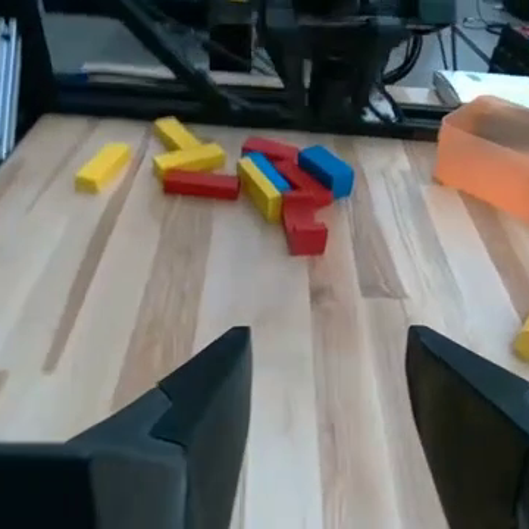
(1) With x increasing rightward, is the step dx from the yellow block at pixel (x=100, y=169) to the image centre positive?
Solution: yes
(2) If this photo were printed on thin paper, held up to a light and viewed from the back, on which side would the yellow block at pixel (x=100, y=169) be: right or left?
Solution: right
